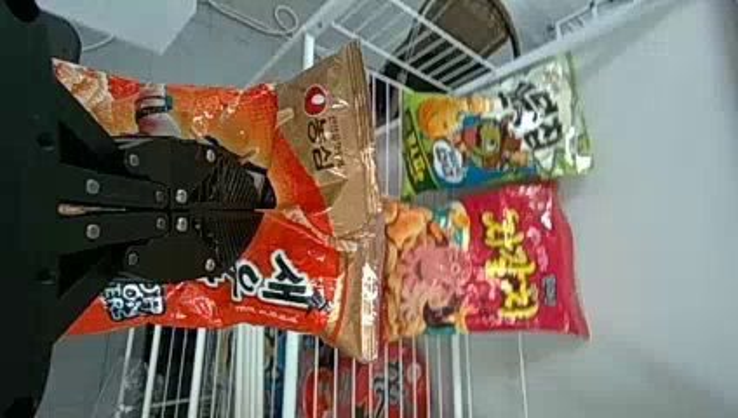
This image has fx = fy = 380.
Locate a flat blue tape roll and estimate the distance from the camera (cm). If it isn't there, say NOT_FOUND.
NOT_FOUND
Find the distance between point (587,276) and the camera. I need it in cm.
41.6 cm
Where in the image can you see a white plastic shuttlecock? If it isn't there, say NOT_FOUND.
NOT_FOUND
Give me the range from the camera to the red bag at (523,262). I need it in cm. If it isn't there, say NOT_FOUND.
40.2 cm
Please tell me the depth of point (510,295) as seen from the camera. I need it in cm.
39.8 cm
